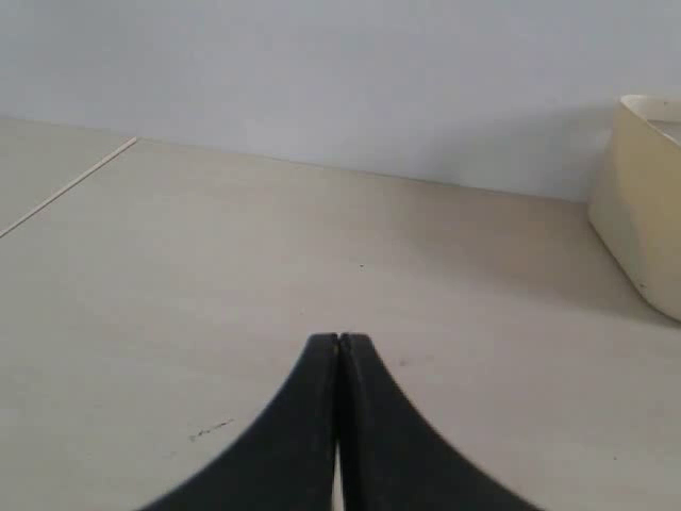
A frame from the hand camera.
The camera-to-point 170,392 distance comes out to 35.0 centimetres.
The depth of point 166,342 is 38.9 centimetres.
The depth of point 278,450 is 7.1 centimetres.
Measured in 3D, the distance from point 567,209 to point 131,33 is 57.6 centimetres.
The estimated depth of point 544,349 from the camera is 42.0 centimetres.
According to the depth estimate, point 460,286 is 48.3 centimetres from the camera.
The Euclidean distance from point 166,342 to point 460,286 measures 25.9 centimetres.
